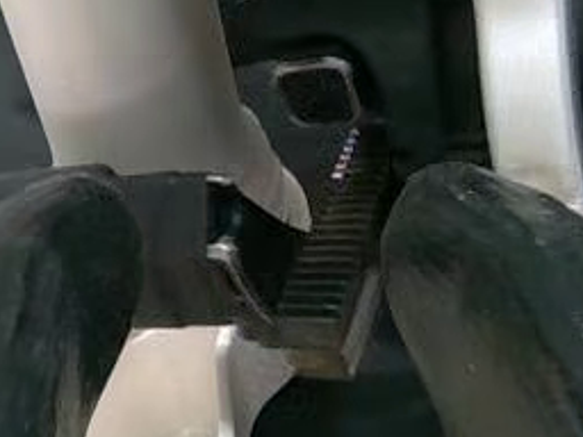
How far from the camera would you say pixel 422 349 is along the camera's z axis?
10.7cm

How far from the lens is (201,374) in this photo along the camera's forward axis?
177 millimetres

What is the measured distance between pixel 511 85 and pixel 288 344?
0.142ft

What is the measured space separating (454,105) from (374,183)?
0.01m

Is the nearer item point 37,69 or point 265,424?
point 37,69

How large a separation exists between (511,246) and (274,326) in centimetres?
5.0

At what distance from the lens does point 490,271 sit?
7.7 cm

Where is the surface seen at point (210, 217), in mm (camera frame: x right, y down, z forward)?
(-10, 0, 112)

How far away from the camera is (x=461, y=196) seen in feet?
0.32

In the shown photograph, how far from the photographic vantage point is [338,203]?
0.13 m

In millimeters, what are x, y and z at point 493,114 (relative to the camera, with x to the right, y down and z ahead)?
(25, -13, 117)

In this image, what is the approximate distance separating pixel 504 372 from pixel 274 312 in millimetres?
51

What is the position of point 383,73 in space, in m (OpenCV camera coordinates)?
(0.012, -0.020, 0.128)

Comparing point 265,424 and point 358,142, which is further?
point 265,424

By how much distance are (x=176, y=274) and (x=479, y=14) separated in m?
0.05

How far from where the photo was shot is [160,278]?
0.11m

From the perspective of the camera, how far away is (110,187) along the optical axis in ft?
0.38

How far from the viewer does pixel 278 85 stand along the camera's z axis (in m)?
0.14

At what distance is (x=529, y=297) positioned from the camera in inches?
2.82
